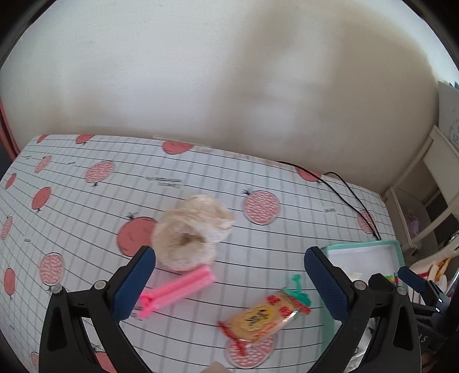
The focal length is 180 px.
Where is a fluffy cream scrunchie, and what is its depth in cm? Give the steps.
Pixel: (187, 232)
Opposite edges: (161, 216), (215, 247)
Span in pixels = sqrt((215 - 161)^2 + (247 - 216)^2) = 62 px
Physical span: about 7.7 cm
Depth = focal length * physical span / span in pixels = 180 * 7.7 / 62 = 22.4 cm
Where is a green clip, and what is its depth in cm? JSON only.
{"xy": [301, 297], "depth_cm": 18.5}
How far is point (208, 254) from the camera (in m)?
0.201
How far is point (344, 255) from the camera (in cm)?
23.5
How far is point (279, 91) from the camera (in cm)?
29.7
